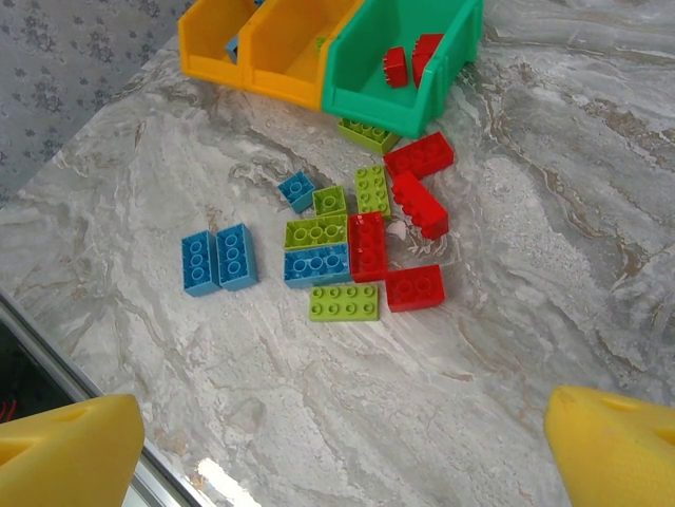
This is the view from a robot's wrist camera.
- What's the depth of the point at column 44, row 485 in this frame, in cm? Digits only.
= 6.5
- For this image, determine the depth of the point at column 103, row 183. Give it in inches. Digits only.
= 21.6
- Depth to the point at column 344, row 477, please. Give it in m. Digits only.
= 0.319
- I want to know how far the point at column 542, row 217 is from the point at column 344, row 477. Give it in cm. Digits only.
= 28.2
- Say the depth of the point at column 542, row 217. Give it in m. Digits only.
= 0.375
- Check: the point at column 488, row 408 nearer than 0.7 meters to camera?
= Yep.
